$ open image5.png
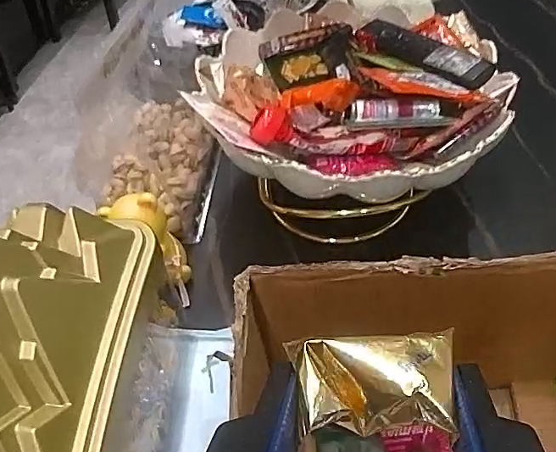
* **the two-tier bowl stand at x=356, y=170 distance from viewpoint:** 38.5cm.
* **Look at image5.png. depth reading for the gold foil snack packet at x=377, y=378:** 11.1cm.
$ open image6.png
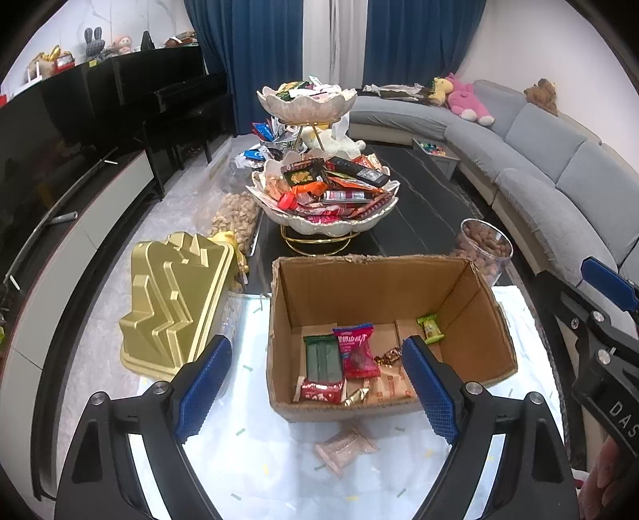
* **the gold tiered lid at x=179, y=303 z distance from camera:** 23.5cm.
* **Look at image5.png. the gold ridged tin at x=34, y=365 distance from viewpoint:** 23.7cm.
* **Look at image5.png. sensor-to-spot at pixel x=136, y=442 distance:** 29.2cm.
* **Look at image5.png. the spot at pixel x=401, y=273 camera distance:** 23.6cm.
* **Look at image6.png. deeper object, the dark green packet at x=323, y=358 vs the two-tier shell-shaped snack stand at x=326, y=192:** The two-tier shell-shaped snack stand.
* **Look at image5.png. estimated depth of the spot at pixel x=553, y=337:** 27.5cm.
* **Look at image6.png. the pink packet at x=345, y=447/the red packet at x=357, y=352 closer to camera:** The pink packet.
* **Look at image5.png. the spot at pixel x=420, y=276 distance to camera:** 23.7cm.
